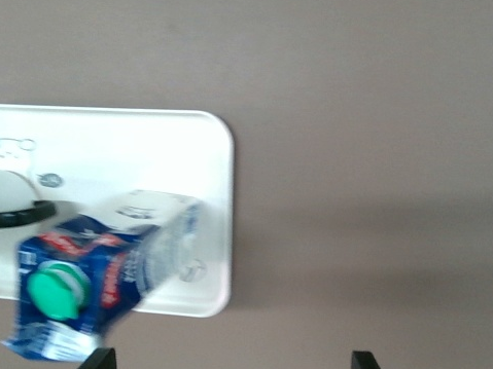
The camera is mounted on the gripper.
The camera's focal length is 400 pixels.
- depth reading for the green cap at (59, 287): 23.6 centimeters
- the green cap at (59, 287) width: 3.5 centimeters
